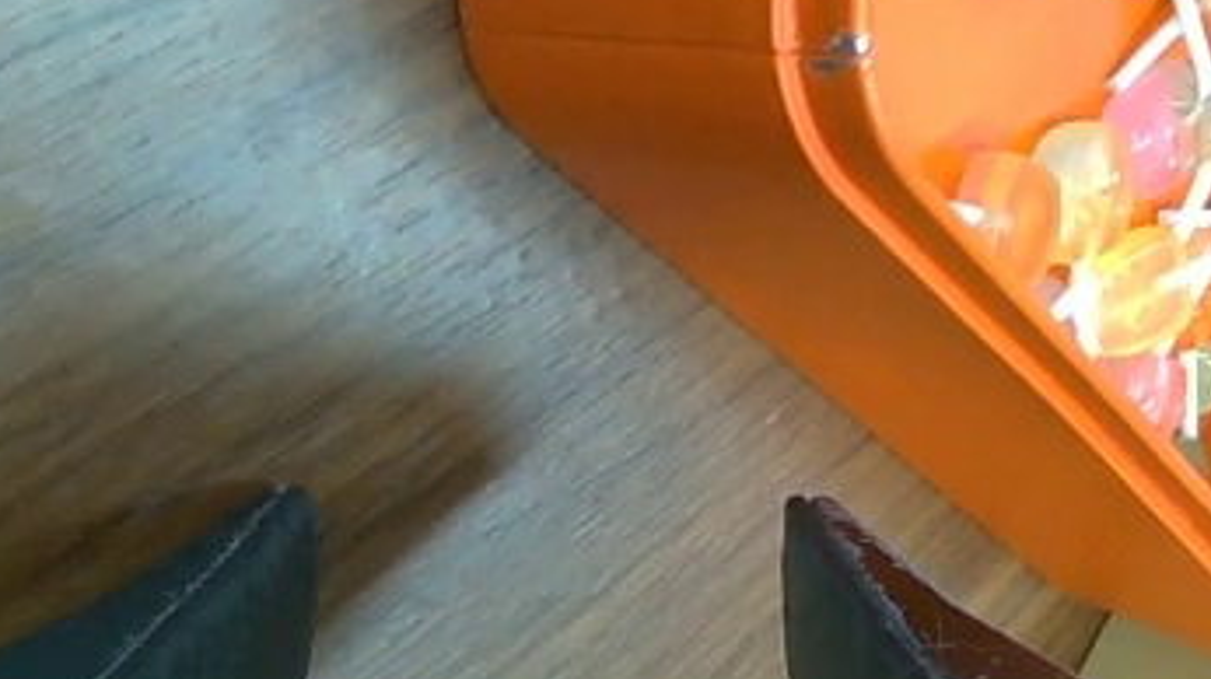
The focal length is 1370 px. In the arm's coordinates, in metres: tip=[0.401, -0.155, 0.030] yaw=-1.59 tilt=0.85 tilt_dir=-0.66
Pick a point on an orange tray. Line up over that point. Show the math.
Orange tray: at (694, 29)
Going straight down, the gripper lands at: (459, 471)
Offset right in the picture ≈ -0.002 m
Offset up in the picture ≈ 0.052 m
Picture right, in the arm's axes = (cos(yaw), sin(yaw)) = (cos(-1.59), sin(-1.59)) = (-0.019, -1.000)
Picture up, in the arm's axes = (-sin(yaw), cos(yaw)) = (1.000, -0.019)
Move = offset right · picture right + offset up · picture up = -0.002 · (-0.019, -1.000) + 0.052 · (1.000, -0.019) = (0.052, 0.001) m
New position = tip + move = (0.401, -0.155) + (0.052, 0.001) = (0.453, -0.154) m
Distance to move = √(0.052² + 0.001²) = 0.052 m
Lined up before moving (within 0.02 m)? 0.052 ≥ 0.02, so no
